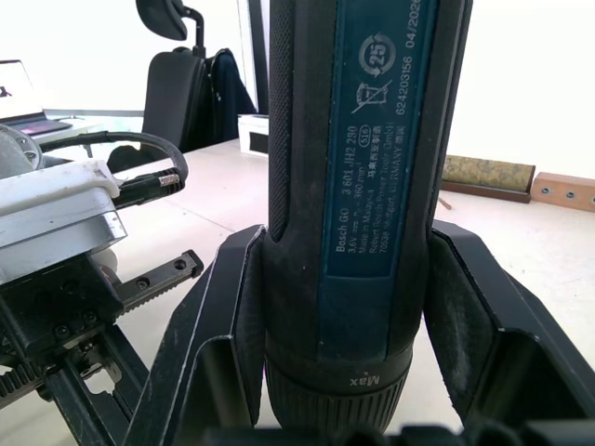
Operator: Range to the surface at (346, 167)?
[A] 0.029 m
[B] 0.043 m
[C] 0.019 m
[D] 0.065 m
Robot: D
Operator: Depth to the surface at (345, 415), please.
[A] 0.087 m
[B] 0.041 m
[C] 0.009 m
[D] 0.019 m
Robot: A
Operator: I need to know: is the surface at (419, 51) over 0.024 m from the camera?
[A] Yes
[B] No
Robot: A
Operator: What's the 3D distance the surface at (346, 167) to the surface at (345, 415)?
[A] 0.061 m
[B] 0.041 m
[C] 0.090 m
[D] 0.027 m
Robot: A
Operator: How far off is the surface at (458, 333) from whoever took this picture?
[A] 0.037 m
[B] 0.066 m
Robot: B
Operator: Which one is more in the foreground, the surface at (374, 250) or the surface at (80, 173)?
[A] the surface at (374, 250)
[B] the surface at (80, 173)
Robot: A
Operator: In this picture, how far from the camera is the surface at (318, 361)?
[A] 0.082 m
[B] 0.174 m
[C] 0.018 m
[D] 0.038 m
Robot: A
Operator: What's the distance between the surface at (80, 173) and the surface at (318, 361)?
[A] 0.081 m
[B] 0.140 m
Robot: A
